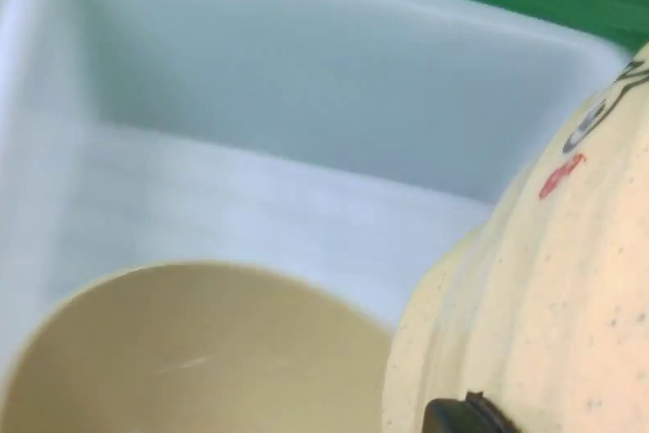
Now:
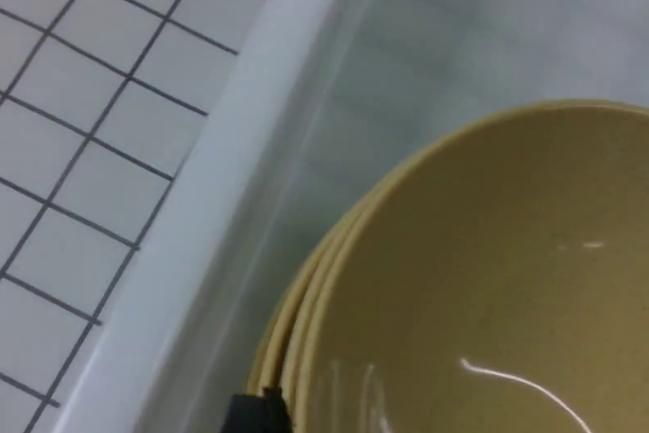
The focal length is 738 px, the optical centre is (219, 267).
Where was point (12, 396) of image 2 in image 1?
out of view
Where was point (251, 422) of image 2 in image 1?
on the gripper
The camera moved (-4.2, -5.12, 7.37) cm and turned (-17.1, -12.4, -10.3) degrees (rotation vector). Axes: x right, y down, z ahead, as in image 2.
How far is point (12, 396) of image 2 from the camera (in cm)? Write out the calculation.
Same point in image 1: out of view, so can't triangulate
Depth: about 32.3 cm
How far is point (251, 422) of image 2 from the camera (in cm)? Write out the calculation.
Same point in image 1: it moves with the camera, so can't triangulate
Depth: about 10.4 cm
